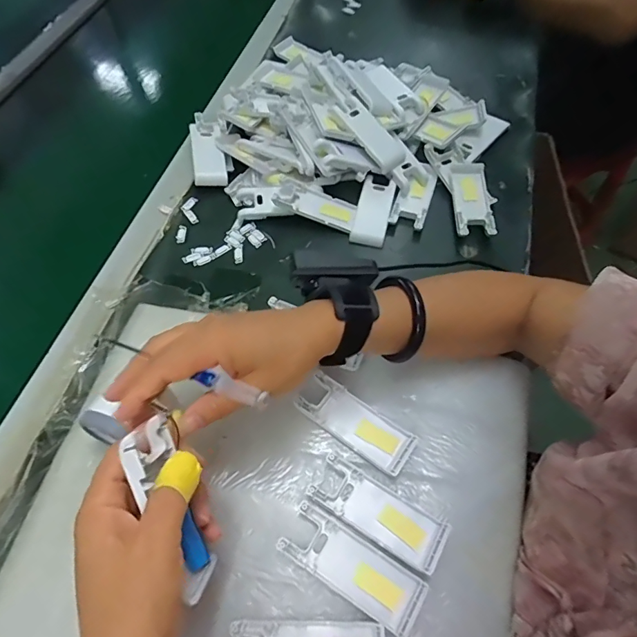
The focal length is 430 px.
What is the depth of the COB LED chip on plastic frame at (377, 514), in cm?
32.8
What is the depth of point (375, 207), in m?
0.486
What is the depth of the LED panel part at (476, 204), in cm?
48.9
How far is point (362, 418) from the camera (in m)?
0.359
